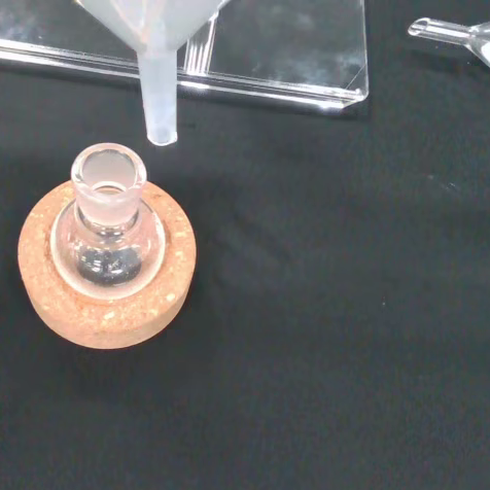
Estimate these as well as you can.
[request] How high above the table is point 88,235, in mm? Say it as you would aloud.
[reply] fifty-four millimetres
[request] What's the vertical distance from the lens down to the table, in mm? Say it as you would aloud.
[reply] two hundred eighty-eight millimetres
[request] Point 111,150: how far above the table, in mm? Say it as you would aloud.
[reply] ninety-one millimetres
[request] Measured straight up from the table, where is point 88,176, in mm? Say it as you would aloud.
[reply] eighty-seven millimetres
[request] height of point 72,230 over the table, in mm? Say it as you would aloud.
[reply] forty-seven millimetres
